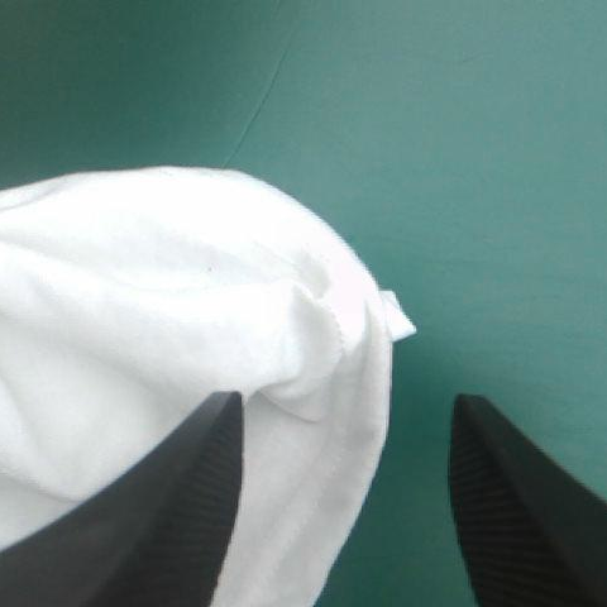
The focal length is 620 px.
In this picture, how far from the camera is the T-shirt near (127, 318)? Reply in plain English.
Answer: Its depth is about 0.139 meters.
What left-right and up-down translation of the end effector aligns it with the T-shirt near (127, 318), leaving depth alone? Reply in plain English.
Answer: Just 0.049 meters to the left and 0.015 meters up.
